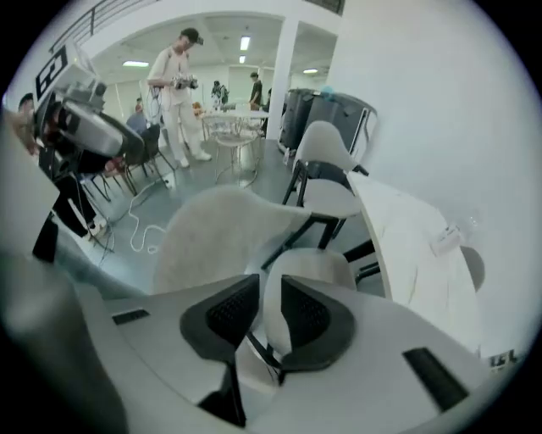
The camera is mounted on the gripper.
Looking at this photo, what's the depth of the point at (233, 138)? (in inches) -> 41.5 inches
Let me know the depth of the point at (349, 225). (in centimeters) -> 125.5 centimeters
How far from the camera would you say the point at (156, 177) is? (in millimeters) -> 1380 millimeters
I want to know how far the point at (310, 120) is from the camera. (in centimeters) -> 127.8 centimeters
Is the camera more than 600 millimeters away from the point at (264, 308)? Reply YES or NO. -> NO
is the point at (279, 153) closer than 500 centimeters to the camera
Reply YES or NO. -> YES
